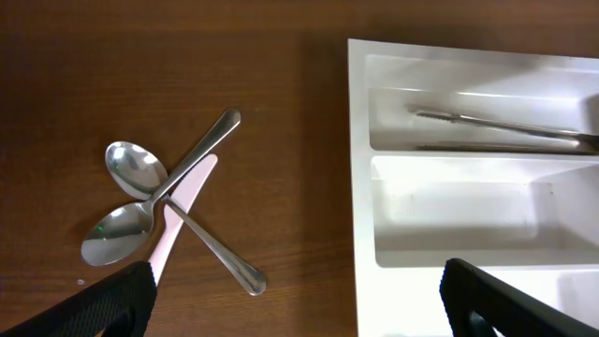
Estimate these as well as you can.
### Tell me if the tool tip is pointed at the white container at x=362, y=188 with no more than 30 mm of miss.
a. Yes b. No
b

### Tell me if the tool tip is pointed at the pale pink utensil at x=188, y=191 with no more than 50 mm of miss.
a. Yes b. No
b

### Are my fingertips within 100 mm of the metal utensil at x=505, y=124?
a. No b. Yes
a

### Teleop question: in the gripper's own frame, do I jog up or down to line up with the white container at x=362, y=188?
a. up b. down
b

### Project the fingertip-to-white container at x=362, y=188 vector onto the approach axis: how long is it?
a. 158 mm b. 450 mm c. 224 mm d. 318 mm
a

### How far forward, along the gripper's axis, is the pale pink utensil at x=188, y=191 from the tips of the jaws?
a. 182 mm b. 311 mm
a

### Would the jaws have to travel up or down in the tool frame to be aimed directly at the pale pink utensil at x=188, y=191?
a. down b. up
a

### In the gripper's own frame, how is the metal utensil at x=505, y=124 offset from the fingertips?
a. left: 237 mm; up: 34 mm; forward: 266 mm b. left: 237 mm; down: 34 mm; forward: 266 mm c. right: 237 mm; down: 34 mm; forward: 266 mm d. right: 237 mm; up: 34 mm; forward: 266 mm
c

